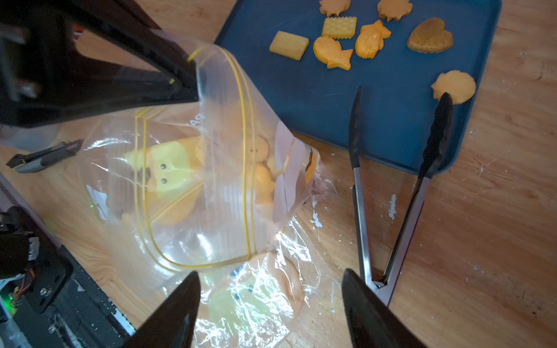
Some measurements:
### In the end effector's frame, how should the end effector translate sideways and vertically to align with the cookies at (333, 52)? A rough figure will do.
Right: 0.08 meters, up: 0.10 meters.

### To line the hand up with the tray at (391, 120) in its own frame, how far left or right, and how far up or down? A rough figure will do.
Right: 0.15 meters, up: 0.03 meters.

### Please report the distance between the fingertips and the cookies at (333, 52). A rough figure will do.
0.29 meters.

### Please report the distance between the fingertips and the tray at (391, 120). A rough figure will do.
0.25 meters.

